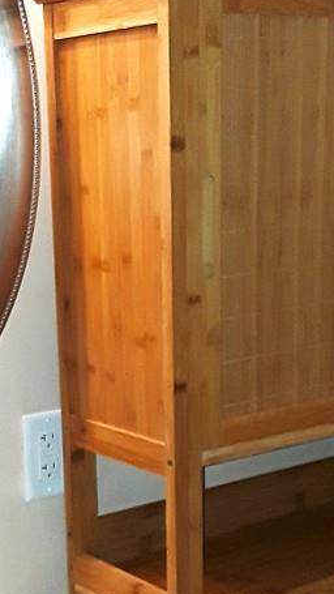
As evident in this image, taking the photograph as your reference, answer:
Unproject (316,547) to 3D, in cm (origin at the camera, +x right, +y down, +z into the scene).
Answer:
(23, 38, 172)

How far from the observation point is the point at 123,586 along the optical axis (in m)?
1.52

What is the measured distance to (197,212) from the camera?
1355 millimetres

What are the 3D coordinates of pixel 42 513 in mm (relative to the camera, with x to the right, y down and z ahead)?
(-179, 311, 1633)

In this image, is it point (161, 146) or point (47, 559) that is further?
point (47, 559)

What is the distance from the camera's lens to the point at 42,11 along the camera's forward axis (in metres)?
1.54

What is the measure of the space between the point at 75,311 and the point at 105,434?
0.17 metres

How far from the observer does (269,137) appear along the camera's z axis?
143 centimetres

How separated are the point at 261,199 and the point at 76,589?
0.62 m

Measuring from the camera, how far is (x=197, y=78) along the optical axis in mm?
1333

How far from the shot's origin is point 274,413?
1.48 meters

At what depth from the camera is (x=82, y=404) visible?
1573mm

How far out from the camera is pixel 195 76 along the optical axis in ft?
4.36

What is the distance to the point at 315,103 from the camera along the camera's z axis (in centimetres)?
148

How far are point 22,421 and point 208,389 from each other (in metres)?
0.33

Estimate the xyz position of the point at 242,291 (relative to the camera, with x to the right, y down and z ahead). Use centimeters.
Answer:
(9, -1, 143)

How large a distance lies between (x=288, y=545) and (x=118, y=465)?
29 cm

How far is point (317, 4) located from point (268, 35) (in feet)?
0.27

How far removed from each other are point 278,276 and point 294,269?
0.10 feet
